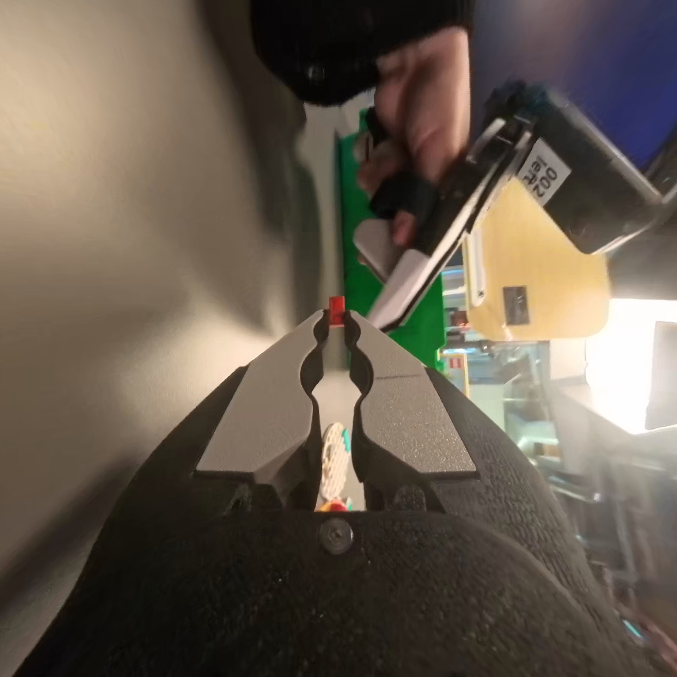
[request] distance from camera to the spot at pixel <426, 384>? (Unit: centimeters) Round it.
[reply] 9 centimeters.
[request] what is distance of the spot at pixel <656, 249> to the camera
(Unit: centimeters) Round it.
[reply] 292 centimeters.
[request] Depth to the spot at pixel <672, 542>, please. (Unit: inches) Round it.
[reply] 122 inches.
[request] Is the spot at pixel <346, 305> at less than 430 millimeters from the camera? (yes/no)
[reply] Yes.
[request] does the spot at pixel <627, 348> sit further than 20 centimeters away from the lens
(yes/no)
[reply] Yes.
